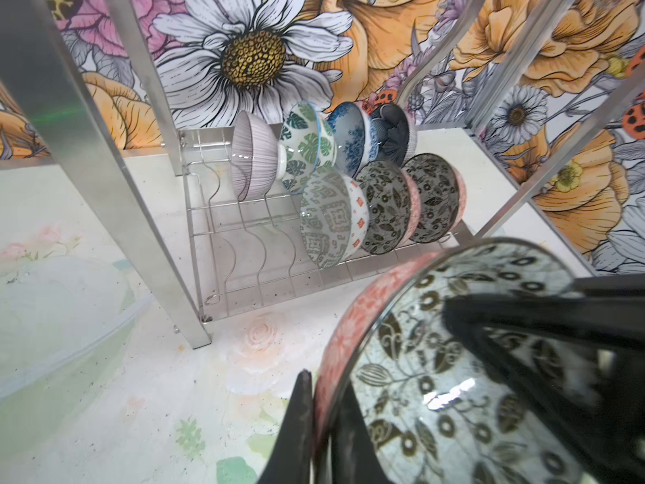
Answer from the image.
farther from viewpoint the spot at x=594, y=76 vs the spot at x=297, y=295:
spot at x=594, y=76
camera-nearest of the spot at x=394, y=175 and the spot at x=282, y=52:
spot at x=394, y=175
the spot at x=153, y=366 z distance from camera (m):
0.299
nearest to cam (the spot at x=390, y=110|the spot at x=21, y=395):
spot at x=21, y=395
